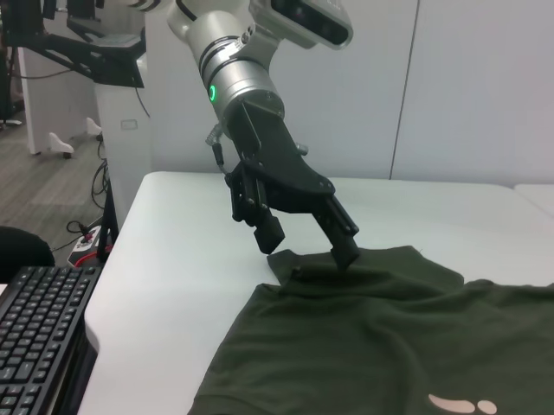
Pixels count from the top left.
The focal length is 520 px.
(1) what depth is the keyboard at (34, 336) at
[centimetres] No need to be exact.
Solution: 68
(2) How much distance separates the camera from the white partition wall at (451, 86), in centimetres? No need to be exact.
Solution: 80
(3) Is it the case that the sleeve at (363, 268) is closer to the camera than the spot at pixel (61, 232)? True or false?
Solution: True
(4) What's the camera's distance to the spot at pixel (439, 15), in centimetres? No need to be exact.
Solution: 76
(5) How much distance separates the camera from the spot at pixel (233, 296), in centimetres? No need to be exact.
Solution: 50
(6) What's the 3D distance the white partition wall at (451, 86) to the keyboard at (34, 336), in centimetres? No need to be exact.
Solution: 68
